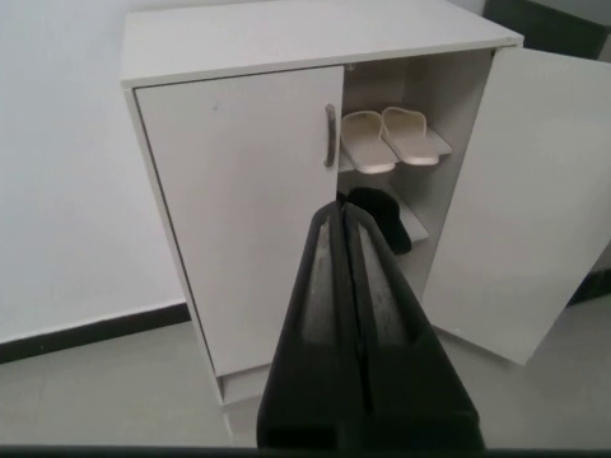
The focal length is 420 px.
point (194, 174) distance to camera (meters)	0.58
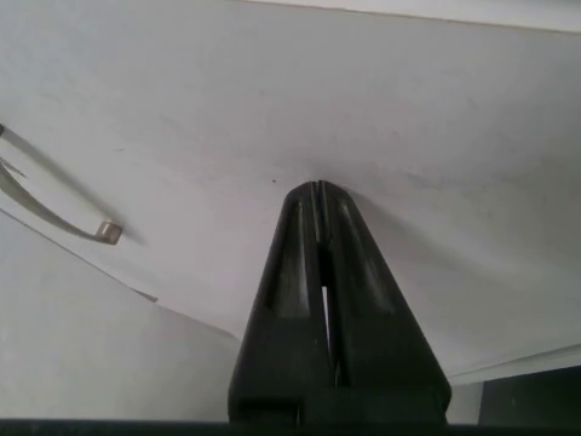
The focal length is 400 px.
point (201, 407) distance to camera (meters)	0.87
